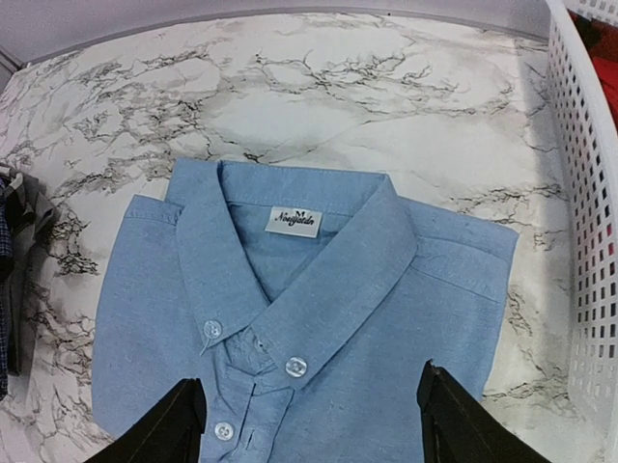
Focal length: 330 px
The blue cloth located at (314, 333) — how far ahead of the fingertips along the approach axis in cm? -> 8 centimetres
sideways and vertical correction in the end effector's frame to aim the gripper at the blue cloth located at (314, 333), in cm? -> 1 centimetre right and 4 centimetres down
